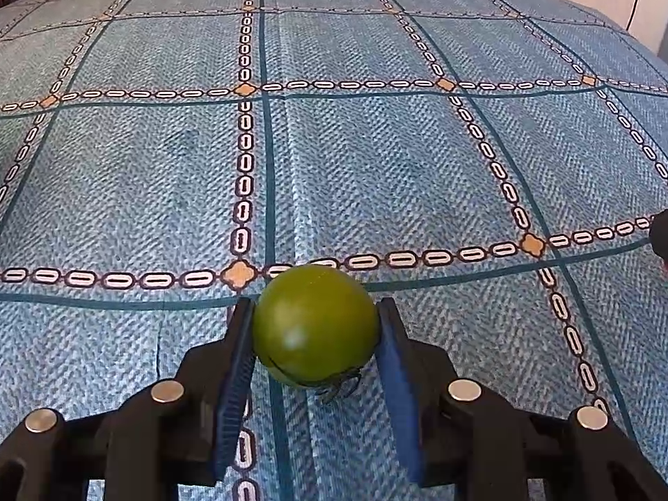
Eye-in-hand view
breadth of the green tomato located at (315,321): 3.2 centimeters.
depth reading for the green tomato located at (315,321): 10.1 centimeters.
